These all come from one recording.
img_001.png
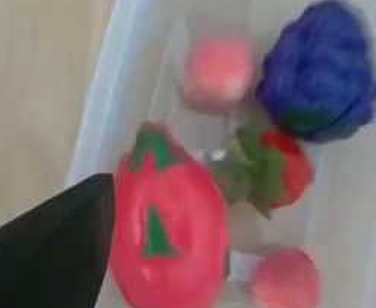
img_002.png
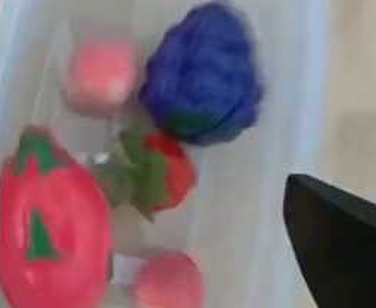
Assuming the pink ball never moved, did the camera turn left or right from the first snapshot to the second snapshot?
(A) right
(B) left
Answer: A
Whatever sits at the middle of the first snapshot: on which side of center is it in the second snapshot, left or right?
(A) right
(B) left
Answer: B
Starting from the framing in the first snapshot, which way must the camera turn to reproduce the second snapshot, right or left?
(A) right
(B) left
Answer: A
